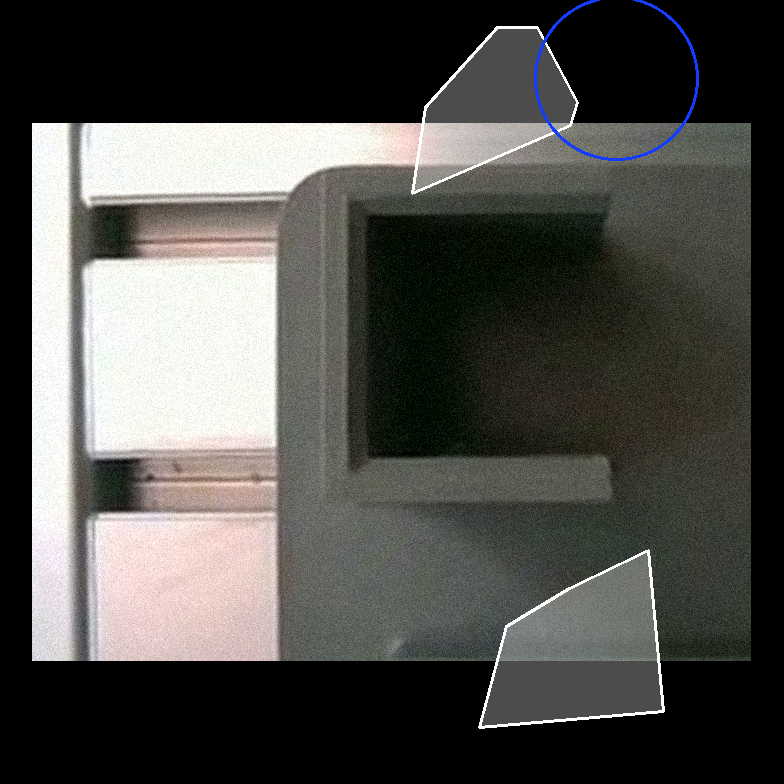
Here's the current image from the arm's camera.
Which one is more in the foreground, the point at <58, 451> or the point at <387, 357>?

point at <387, 357>

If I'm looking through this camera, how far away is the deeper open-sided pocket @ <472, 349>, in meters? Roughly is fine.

0.16

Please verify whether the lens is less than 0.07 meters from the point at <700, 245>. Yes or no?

No.

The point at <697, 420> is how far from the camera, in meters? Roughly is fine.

0.16

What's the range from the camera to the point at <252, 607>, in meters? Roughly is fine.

0.17

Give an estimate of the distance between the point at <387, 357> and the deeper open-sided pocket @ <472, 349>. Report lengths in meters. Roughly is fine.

0.03

